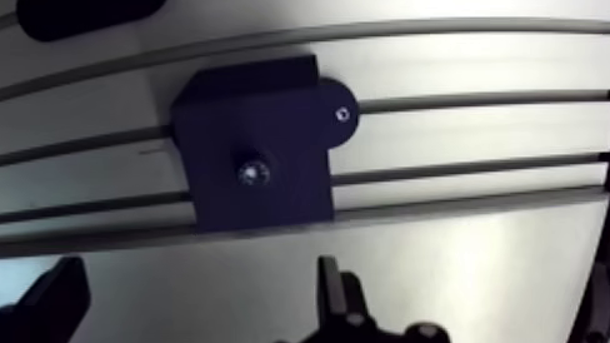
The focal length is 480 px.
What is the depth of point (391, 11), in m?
0.262
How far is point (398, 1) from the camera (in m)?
0.259
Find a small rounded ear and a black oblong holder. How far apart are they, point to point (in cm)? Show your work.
Small rounded ear: at (338, 102), depth ≈ 28.2 cm
Black oblong holder: at (261, 114), depth ≈ 22.8 cm
Gap across the image ≈ 4.7 cm
Depth gap = 28.2 - 22.8 = 5.4 cm
Straight-line distance = √(gap across the image² + depth gap²) = √(4.7² + 5.4²) = 7.2 cm
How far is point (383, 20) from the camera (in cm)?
26.6
